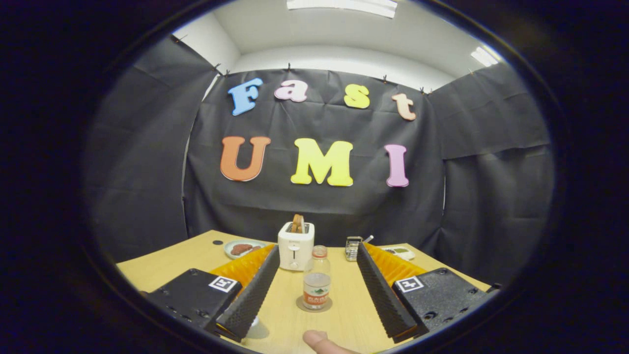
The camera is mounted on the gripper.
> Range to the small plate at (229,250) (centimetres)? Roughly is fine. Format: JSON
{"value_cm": 54}
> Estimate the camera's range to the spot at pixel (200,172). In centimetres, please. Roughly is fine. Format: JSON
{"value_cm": 81}
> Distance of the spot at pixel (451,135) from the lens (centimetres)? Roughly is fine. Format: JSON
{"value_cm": 84}
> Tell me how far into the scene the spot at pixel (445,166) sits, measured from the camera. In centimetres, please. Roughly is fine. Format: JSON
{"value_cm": 91}
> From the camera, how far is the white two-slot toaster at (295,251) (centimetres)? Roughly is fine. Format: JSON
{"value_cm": 47}
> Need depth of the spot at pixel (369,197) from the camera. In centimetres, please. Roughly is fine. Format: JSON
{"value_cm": 87}
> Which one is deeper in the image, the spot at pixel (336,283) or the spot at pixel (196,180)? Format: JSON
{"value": "spot at pixel (196,180)"}
